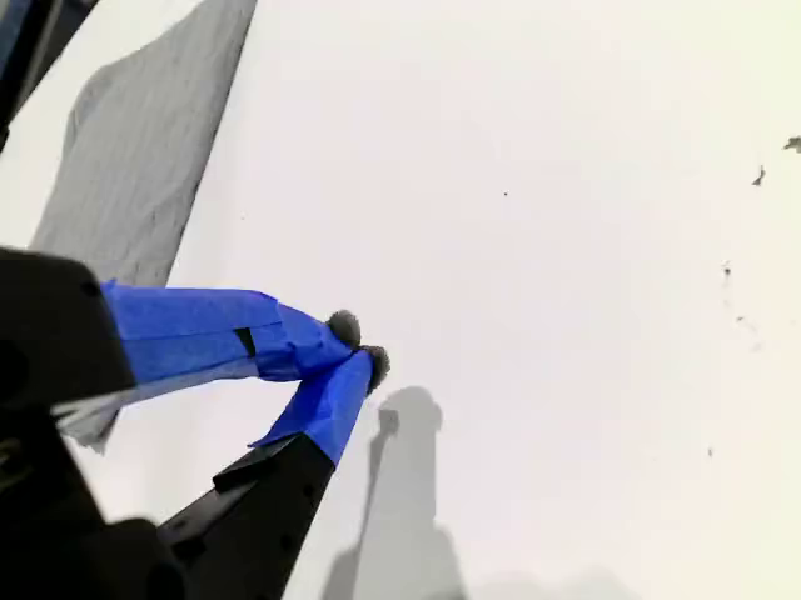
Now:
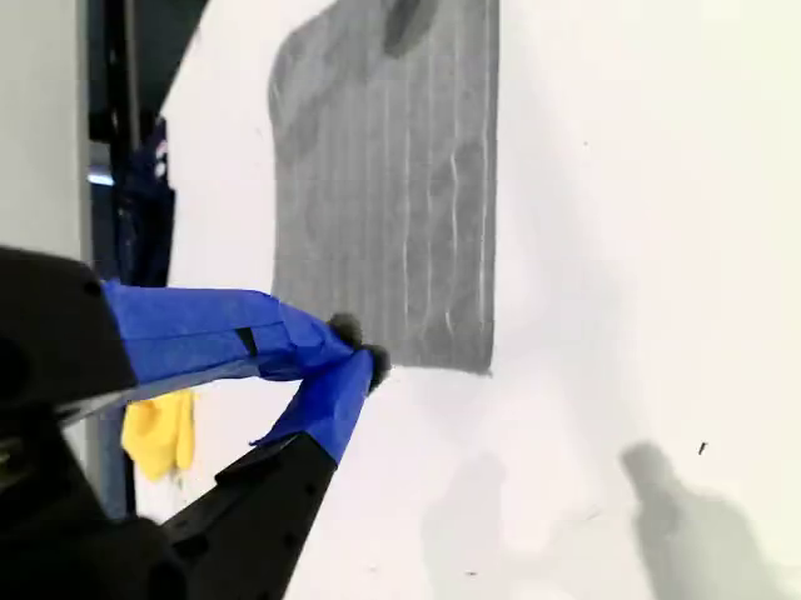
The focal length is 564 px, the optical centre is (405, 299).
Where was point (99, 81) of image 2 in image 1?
out of view
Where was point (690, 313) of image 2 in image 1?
[225, 392]
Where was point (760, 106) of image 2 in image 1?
[331, 204]
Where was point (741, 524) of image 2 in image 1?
out of view
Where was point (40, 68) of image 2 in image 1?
out of view
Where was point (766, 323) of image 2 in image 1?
[270, 413]
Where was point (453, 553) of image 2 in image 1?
out of view
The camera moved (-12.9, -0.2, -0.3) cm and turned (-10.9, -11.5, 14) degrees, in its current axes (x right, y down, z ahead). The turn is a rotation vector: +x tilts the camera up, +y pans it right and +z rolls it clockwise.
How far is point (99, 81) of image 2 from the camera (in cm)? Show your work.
Match in image 1: out of view, so can't triangulate
Depth by eye ≈ 93.4 cm
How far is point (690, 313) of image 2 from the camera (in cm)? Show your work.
Match in image 1: (225, 392)
Lens distortion: small
Without the rotation = (225, 392) rotated by (10.9, 11.5, -14) degrees = (358, 308)
Shift in x = 358 - 690 = -332 px
Pixels from centre = 358 - 405 = -47 px
Depth = (focal length · move right - pixels from centre · move ahead) / shift = (564 · (-12.9) - (-47) · (-0.3)) / (-332) = (-7275.6 - 14.1) / (-332) = -7289.7 / (-332) = 22.0 cm
